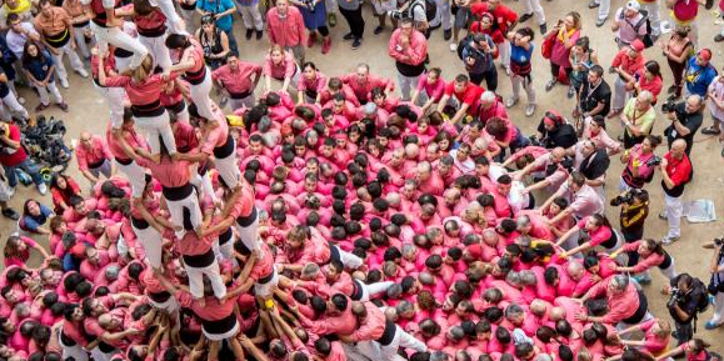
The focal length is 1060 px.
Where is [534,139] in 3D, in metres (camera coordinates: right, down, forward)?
(2.91, -0.69, 17.88)

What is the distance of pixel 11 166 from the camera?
18697 mm

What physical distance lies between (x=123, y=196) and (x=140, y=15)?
6117mm

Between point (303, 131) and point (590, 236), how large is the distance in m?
4.85

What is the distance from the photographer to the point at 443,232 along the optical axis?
15291mm

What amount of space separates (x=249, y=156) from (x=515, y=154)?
4.22m

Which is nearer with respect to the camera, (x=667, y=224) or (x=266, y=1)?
(x=667, y=224)

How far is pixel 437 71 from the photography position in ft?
58.7

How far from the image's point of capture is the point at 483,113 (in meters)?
17.7

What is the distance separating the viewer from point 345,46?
70.2ft

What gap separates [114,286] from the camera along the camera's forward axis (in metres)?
14.9

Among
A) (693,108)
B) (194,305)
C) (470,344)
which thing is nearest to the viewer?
(194,305)

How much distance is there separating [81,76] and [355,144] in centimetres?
723

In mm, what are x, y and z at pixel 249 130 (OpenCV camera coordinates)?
(-1850, -821, 17460)

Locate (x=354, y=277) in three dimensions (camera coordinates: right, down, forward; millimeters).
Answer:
(-102, 1324, 14370)

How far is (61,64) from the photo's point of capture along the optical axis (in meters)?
20.8

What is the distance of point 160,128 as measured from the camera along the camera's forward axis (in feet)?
35.5

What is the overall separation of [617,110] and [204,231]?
9884mm

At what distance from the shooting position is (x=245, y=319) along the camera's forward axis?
41.9 ft

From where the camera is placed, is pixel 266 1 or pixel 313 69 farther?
pixel 266 1

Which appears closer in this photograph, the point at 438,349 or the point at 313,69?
the point at 438,349

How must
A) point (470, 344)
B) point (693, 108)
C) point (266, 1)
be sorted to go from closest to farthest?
1. point (470, 344)
2. point (693, 108)
3. point (266, 1)

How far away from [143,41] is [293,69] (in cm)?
788
